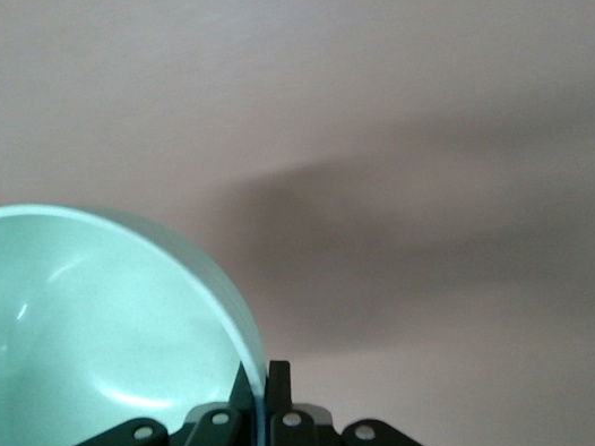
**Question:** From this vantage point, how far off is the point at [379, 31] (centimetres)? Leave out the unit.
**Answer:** 24.5

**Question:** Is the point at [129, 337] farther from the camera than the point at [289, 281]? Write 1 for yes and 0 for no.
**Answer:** 0

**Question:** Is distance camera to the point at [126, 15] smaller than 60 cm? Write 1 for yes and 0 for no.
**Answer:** 1

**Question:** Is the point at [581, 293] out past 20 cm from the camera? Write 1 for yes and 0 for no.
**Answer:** 1

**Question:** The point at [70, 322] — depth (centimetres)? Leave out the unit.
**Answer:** 17.5

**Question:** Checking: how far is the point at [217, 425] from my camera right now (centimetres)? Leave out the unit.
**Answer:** 11.4

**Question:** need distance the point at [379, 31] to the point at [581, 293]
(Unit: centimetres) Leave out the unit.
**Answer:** 21.0

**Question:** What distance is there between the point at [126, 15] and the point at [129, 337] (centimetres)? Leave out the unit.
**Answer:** 19.1

